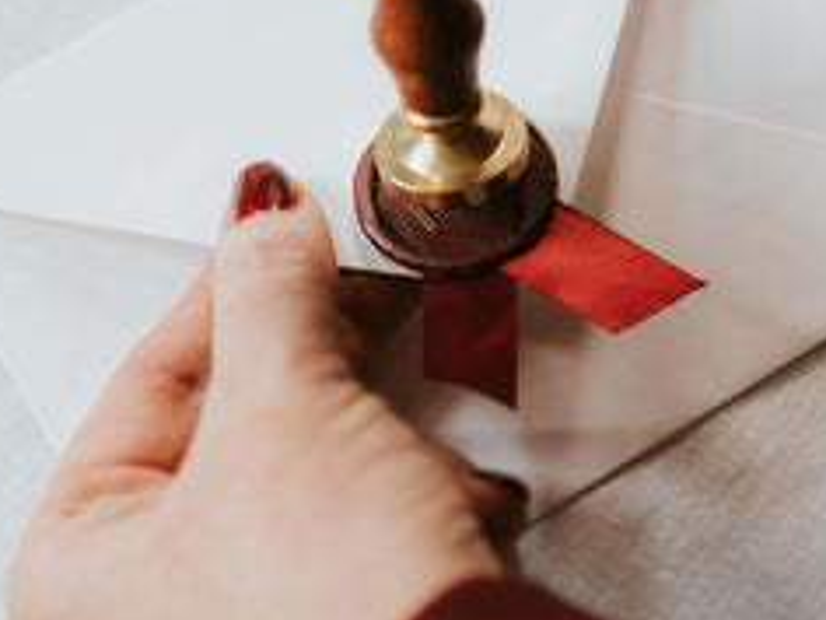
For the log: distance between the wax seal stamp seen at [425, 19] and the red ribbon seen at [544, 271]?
5.5 cm
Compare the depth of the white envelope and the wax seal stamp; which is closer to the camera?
the wax seal stamp
